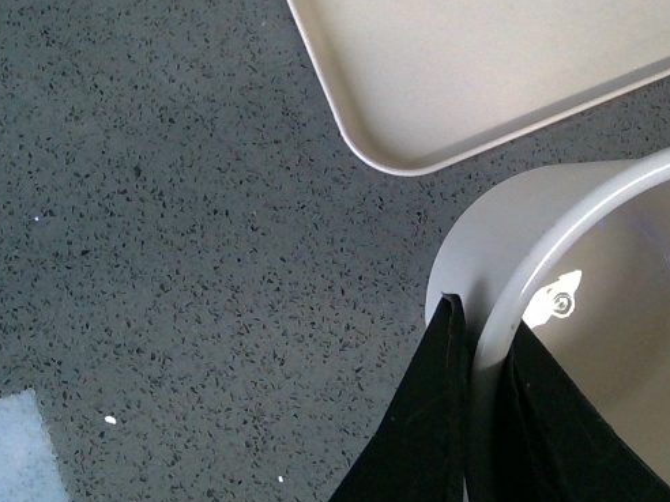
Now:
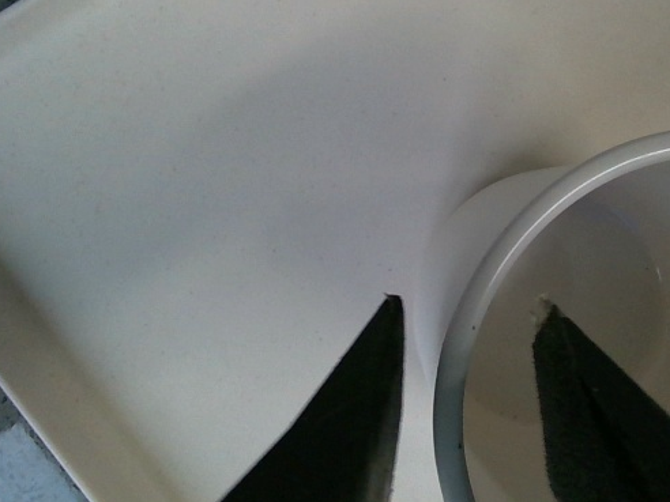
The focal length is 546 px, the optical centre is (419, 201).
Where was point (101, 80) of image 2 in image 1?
out of view
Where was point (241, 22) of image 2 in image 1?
out of view
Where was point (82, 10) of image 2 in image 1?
out of view
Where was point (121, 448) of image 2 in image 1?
[310, 21]
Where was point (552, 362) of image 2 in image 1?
on the gripper
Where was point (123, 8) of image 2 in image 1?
out of view
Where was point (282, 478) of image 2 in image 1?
on the gripper
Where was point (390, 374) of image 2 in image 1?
on the gripper
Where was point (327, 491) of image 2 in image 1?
on the gripper
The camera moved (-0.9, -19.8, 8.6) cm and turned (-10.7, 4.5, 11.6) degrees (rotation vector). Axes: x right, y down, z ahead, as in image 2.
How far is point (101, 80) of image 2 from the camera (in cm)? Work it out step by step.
Match in image 1: out of view, so can't triangulate
Depth by eye ≈ 16.5 cm
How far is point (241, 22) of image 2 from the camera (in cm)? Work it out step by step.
Match in image 1: out of view, so can't triangulate
Depth by eye ≈ 17.0 cm
